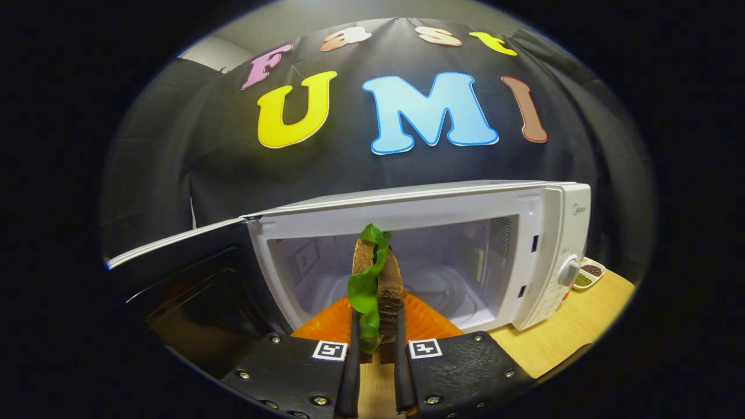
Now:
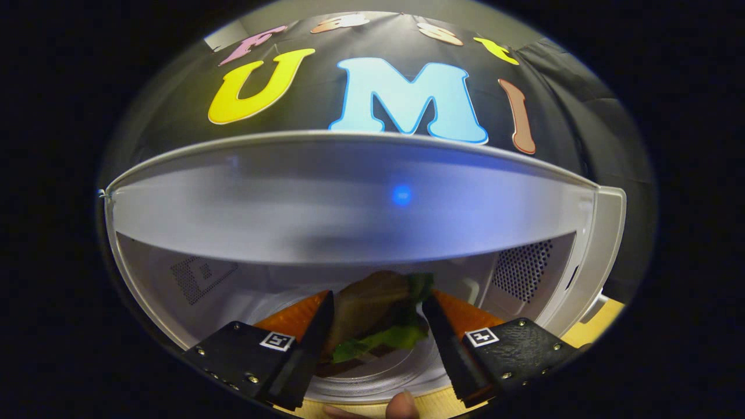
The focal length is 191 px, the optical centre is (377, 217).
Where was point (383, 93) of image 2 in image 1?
[407, 111]
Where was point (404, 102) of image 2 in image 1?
[425, 117]
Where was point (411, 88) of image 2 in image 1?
[428, 103]
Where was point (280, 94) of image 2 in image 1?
[323, 119]
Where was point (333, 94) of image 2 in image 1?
[367, 115]
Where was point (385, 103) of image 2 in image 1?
[410, 120]
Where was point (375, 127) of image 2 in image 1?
[407, 142]
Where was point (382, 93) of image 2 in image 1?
[406, 111]
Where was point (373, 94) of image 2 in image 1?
[400, 113]
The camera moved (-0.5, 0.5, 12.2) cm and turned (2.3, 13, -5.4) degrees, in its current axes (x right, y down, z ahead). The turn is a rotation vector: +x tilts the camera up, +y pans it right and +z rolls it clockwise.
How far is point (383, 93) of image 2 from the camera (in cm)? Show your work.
In image 1: (407, 111)
Lens distortion: too large to triangulate
Depth ≈ 32.8 cm
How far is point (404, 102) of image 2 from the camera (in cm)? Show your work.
In image 1: (425, 117)
Lens distortion: too large to triangulate
Depth ≈ 33.2 cm
